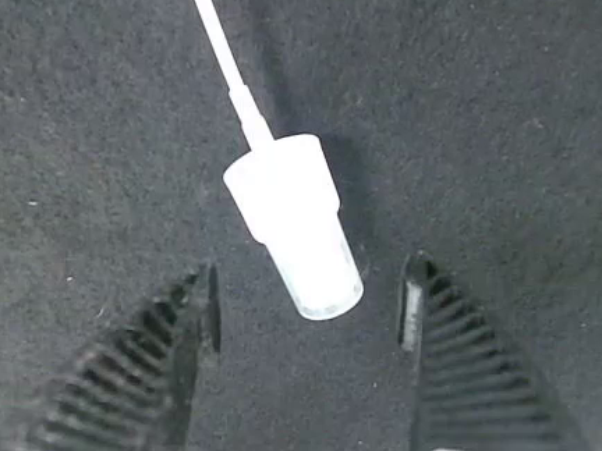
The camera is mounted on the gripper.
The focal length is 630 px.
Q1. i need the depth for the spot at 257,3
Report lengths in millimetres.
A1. Maybe 141 millimetres.

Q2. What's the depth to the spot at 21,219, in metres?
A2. 0.155 metres or so.

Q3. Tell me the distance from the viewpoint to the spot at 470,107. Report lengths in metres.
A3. Somewhere near 0.154 metres.

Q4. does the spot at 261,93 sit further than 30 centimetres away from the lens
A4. no

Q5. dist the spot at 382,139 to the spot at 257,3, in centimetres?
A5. Approximately 4.4 centimetres.

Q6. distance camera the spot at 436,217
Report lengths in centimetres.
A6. I'd estimate 16.3 centimetres.

